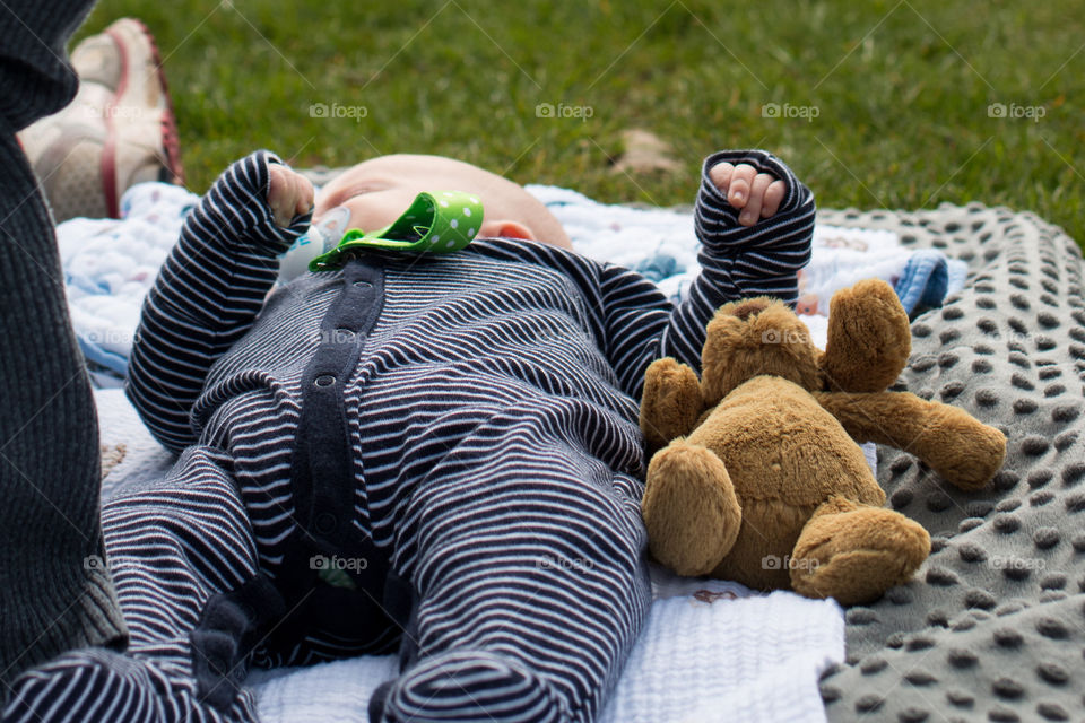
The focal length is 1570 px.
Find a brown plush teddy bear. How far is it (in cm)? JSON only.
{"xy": [797, 450], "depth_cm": 73.5}
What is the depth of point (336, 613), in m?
0.750
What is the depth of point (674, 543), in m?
0.731
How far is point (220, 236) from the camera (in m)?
0.879
